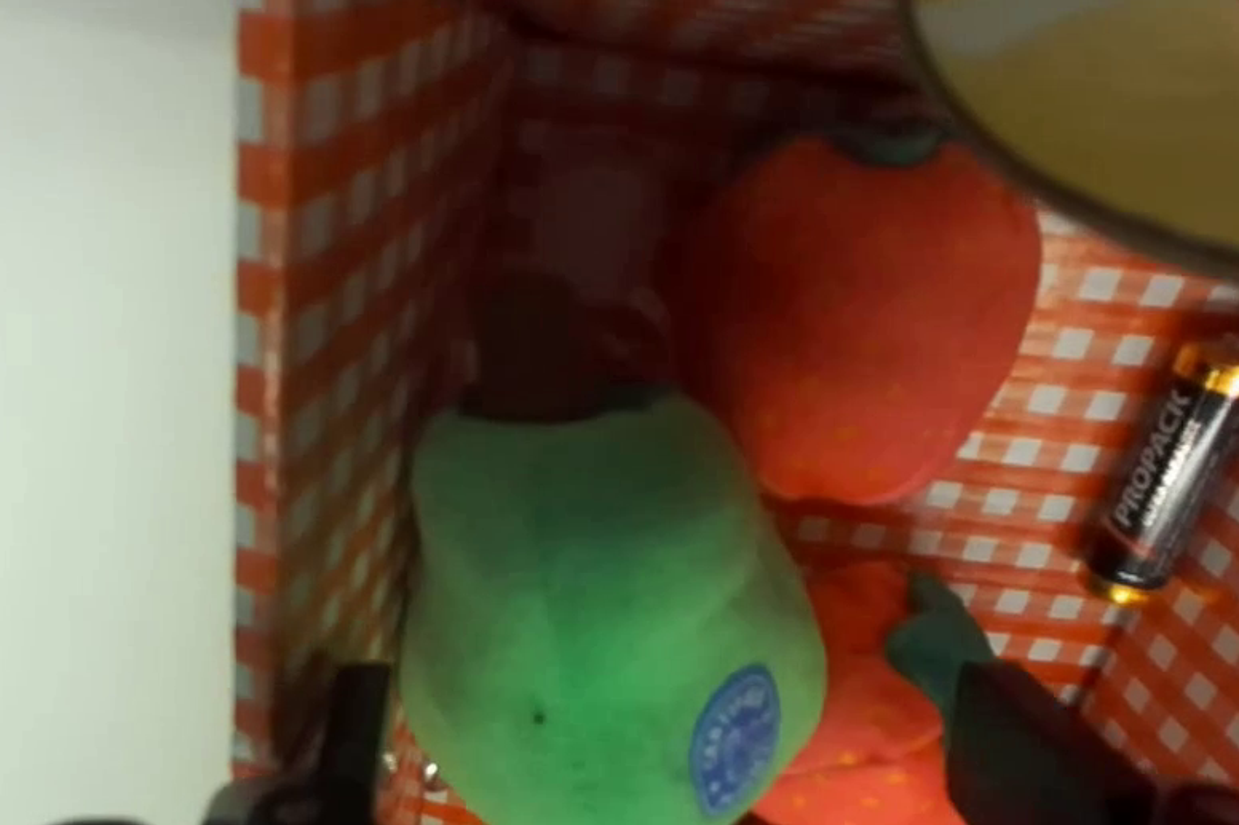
how long is the battery actually, not in the image
(Unit: cm) Return JSON.
Answer:
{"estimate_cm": 4.8}
Estimate the camera's range to the battery. (Unit: cm) Return JSON.
Answer:
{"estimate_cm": 19.9}
Please tell me the depth of the red strawberry plush at (866, 790) as seen from the camera. (Unit: cm) Return JSON.
Answer:
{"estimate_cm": 19.1}
How far away does the green pear plush at (610, 651) sit from the point where this was shot (cm)? Return JSON.
Answer:
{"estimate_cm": 14.9}
